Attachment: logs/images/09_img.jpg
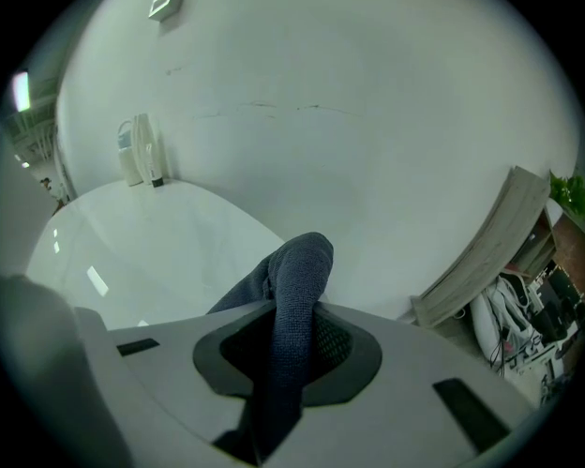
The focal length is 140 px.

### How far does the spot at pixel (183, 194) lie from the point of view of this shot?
26.9 cm

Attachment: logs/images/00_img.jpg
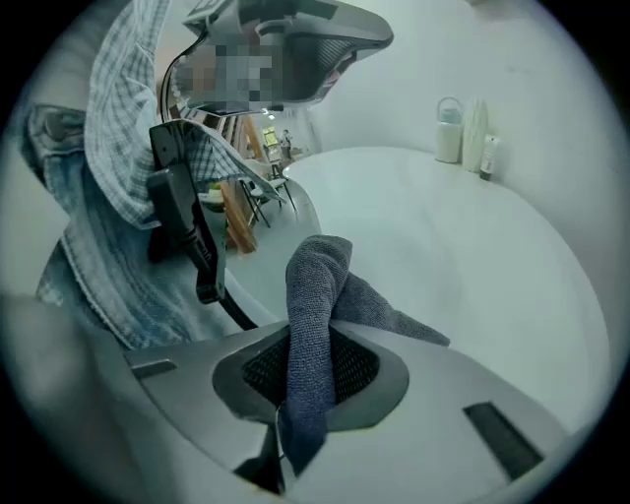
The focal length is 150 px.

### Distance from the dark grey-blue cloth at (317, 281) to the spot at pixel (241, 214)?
146.6 cm

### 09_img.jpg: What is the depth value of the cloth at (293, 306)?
8.6 cm

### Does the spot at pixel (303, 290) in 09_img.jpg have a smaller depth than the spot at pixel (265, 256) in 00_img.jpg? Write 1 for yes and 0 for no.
1

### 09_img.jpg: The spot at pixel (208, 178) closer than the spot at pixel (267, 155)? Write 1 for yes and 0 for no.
0

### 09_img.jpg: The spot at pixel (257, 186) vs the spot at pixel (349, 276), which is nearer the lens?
The spot at pixel (257, 186)

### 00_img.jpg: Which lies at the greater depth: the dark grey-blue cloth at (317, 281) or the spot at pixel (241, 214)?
The spot at pixel (241, 214)

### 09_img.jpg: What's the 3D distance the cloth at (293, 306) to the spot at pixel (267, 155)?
29.6 cm

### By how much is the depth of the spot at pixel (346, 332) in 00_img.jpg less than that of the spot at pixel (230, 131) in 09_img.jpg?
17.9 cm

